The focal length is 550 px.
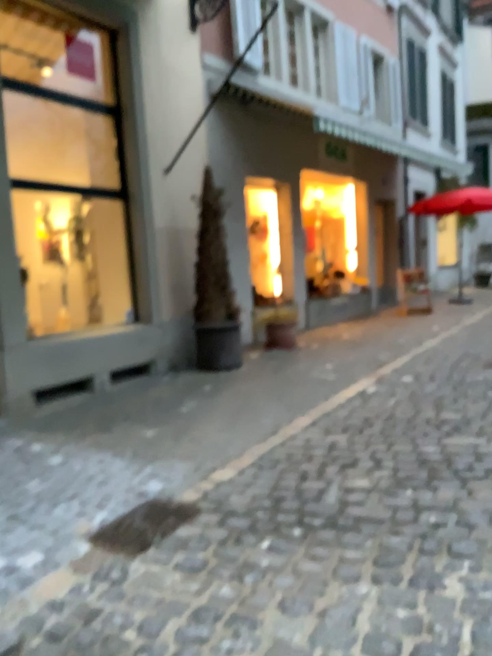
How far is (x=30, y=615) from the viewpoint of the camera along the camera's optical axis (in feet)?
7.10

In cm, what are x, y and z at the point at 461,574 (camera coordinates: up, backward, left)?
(-97, -211, -83)

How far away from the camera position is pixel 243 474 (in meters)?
3.37

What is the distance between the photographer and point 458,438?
350 centimetres

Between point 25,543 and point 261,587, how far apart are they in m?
1.24

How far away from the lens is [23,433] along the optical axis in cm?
422

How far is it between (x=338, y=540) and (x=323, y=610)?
1.66ft

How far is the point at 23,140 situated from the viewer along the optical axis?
4750mm

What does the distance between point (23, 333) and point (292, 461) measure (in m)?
2.57

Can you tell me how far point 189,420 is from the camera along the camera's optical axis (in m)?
4.38

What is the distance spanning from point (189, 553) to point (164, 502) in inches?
23.4

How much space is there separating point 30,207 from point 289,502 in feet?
11.5

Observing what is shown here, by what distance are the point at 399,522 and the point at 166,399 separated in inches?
112

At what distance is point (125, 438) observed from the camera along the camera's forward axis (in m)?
4.03

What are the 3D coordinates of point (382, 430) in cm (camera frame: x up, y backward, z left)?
(-77, -386, -96)

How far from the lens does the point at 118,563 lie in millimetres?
2453

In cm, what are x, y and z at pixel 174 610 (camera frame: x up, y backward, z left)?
(-111, -211, 27)

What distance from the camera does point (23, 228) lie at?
477 centimetres
